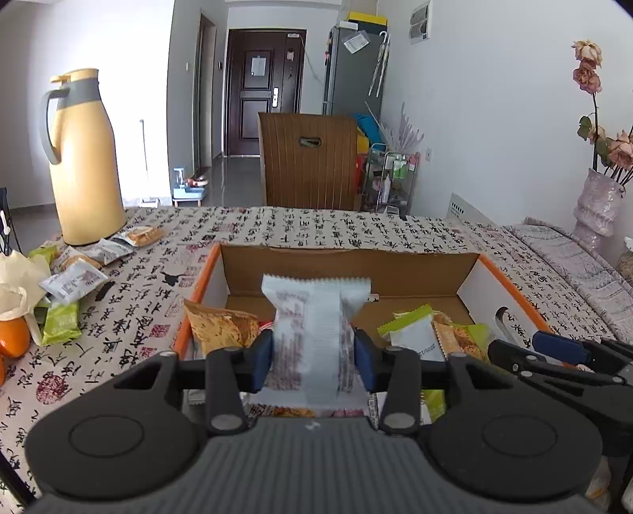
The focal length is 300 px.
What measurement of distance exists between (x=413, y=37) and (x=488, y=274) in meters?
2.331

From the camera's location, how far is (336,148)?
42.83 inches

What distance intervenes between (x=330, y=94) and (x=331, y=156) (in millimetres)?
1978

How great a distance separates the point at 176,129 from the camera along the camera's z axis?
2408 millimetres

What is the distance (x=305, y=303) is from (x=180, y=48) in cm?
302.5

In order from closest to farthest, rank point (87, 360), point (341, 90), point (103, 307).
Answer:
1. point (87, 360)
2. point (103, 307)
3. point (341, 90)

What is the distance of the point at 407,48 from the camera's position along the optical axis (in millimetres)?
1892

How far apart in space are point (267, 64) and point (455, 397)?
4854 mm

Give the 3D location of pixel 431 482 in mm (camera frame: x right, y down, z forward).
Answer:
(21, 40, 39)

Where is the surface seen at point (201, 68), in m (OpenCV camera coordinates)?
(-1.444, -2.515, 3.006)

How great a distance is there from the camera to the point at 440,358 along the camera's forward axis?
223 millimetres

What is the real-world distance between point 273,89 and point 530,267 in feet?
14.870

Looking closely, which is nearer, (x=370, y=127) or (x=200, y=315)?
(x=200, y=315)

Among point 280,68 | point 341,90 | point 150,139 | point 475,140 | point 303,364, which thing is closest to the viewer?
point 303,364

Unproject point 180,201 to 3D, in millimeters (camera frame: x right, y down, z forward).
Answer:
(-1245, -573, 2525)

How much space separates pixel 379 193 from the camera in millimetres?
2036

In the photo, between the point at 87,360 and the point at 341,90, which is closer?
the point at 87,360

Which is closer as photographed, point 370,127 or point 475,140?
point 475,140

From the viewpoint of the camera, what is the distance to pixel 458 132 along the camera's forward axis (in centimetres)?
139.4

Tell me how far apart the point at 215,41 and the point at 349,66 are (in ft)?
6.585

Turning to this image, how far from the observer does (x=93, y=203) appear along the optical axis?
398mm

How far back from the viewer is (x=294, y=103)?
4.118 m

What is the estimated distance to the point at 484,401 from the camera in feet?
0.198
